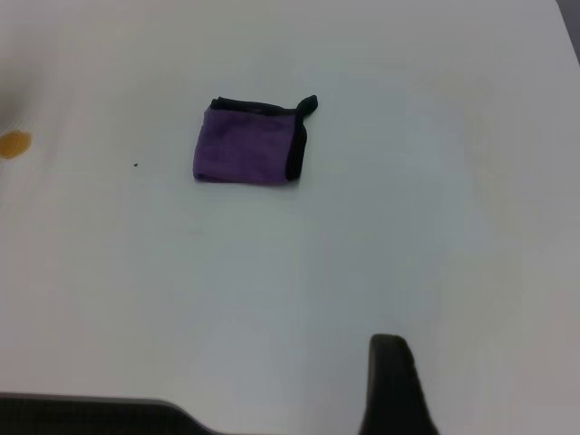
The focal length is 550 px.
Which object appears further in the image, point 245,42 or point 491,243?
point 245,42

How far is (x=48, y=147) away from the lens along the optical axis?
1.956 ft

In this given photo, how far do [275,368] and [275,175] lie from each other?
19.4 cm

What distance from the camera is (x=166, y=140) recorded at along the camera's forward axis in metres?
0.601

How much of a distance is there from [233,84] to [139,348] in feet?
1.052

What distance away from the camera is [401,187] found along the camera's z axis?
55.3 cm

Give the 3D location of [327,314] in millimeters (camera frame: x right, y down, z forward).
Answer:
(38, 82, 488)

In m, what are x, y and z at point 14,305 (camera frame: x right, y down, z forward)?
(-0.242, 0.075, 0.500)

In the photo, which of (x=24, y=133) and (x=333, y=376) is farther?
(x=24, y=133)

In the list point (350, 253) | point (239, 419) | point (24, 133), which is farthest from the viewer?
point (24, 133)

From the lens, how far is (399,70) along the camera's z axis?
2.092 feet

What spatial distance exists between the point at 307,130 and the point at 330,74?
89mm

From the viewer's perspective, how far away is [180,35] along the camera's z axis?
68.9 cm

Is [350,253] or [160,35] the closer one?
[350,253]

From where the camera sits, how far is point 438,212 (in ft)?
1.758

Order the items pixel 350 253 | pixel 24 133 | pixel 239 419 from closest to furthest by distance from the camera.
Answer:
pixel 239 419 → pixel 350 253 → pixel 24 133

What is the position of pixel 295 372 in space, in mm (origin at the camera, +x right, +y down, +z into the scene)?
(9, 126, 464)

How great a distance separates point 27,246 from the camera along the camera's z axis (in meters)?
0.532

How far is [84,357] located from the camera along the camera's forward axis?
0.474 m

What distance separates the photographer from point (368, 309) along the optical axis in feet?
1.602

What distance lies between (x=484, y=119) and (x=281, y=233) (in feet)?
0.839

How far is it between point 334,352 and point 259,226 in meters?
0.144

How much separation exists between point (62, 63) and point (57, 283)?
294 mm
